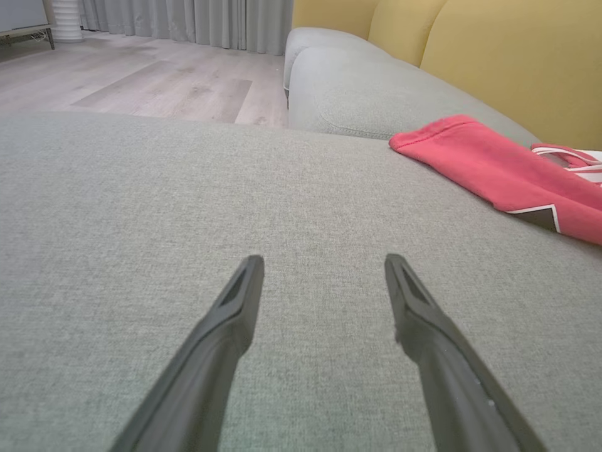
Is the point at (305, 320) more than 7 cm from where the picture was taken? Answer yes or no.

Yes.

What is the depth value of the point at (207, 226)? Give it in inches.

About 8.1 in.

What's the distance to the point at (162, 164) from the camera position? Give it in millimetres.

About 269 mm.

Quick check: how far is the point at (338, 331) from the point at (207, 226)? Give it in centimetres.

About 11.0 cm.

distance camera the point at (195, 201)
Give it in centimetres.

About 22.7 cm.

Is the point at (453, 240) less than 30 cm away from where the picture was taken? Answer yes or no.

Yes.

